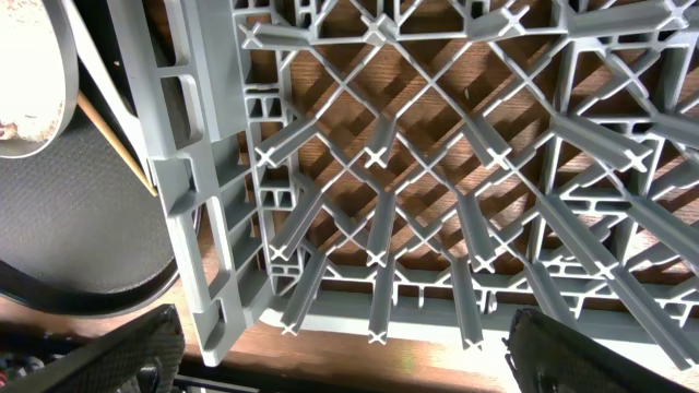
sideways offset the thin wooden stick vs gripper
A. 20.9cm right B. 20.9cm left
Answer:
B. 20.9cm left
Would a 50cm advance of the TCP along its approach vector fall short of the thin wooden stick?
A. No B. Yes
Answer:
A. No
